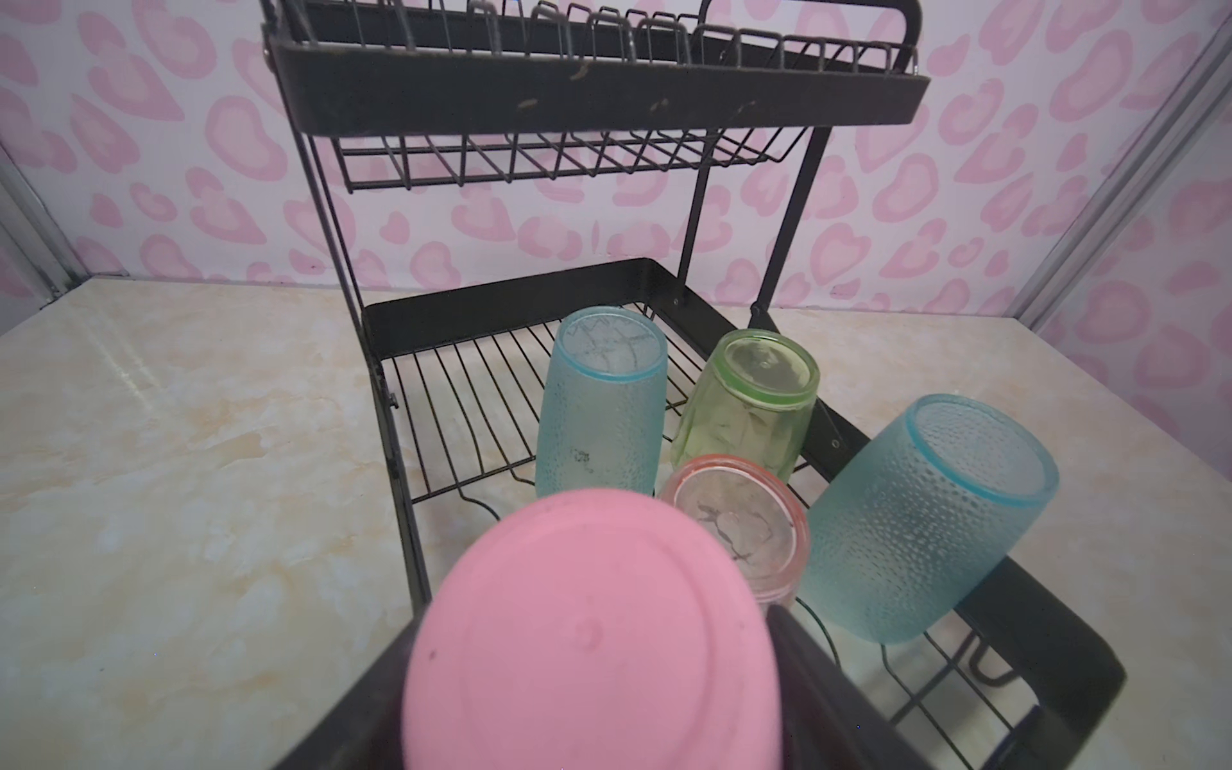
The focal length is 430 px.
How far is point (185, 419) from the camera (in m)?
0.334
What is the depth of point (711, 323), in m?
0.388
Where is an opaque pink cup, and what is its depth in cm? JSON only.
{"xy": [592, 656], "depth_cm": 6.6}
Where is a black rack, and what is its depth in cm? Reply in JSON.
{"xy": [485, 92], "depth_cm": 11.6}
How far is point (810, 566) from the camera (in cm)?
24.8
